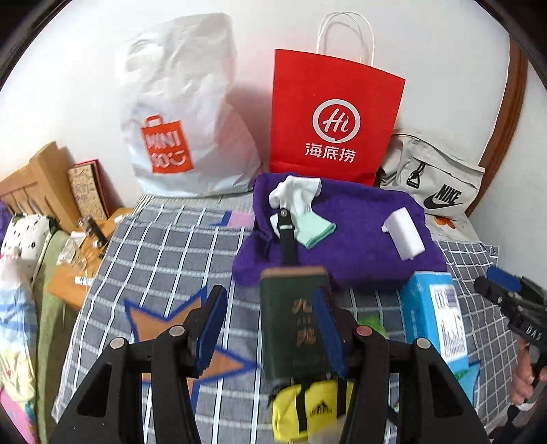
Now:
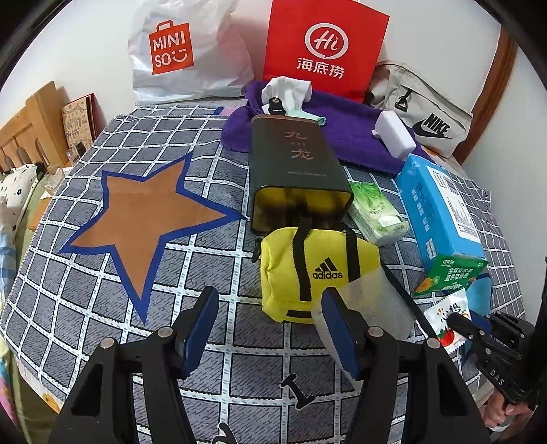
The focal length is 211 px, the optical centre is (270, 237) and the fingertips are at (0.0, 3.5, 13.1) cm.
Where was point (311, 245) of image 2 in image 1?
[311, 394]
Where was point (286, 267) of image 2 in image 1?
[290, 414]
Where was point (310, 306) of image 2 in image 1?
[306, 434]
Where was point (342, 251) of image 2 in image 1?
[334, 395]
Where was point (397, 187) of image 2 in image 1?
[400, 300]
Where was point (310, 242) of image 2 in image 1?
[310, 393]
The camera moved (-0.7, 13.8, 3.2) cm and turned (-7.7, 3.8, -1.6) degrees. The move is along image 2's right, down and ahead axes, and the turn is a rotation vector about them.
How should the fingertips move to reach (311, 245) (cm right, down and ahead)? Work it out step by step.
Match in image 1: (311, 394)
Lens distortion: too large to triangulate
Depth by eye ~ 16.6 cm
Right of the camera = (x - centre x) * depth / focal length = (311 - 270) * 16.6 / 211 = 3.2 cm
Down from the camera = (y - centre y) * depth / focal length = (245 - 237) * 16.6 / 211 = 0.6 cm
From the fingertips = (right, down, depth) - fingertips = (3.2, 0.6, 16.6) - (0.0, 3.5, 13.1) = (3.2, -2.9, 3.5) cm
Would closing now pinch that exact spot? no
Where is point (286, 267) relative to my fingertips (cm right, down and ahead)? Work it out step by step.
Match in image 1: (290, 414)
Lens distortion: too large to triangulate
Depth by eye ~ 14.7 cm
Right of the camera = (x - centre x) * depth / focal length = (286 - 270) * 14.7 / 211 = 1.1 cm
Down from the camera = (y - centre y) * depth / focal length = (267 - 237) * 14.7 / 211 = 2.1 cm
From the fingertips = (right, down, depth) - fingertips = (1.1, 2.1, 14.7) - (0.0, 3.5, 13.1) = (1.1, -1.4, 1.6) cm
Would closing now pinch that exact spot? no
